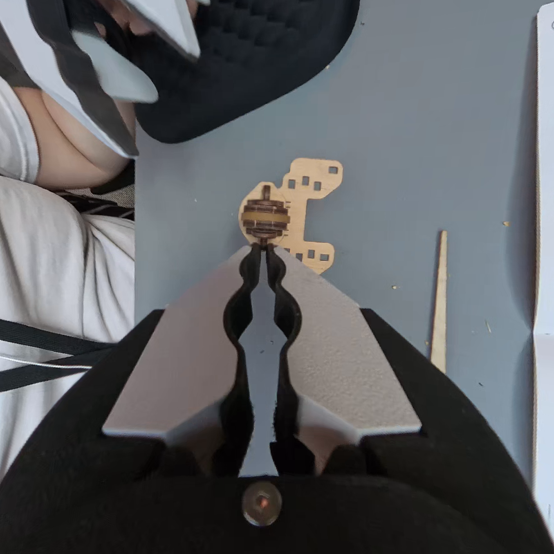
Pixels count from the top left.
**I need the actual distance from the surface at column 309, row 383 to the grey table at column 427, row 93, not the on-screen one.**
7.0 inches

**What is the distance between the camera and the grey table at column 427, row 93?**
Roughly 7.1 inches.

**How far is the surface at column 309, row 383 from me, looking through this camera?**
Looks like 2.9 inches.

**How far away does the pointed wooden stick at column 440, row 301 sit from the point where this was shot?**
That's 6.7 inches.

